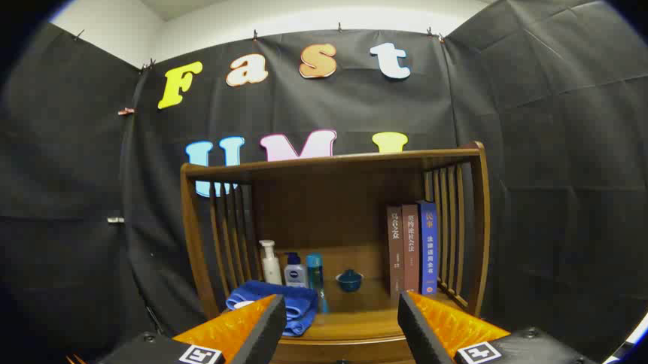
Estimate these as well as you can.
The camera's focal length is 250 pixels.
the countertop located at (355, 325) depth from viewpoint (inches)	17
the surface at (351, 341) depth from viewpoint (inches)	14
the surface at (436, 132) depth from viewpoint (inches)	43
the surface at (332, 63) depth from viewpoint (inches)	45
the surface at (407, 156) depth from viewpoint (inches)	15
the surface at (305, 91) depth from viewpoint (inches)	44
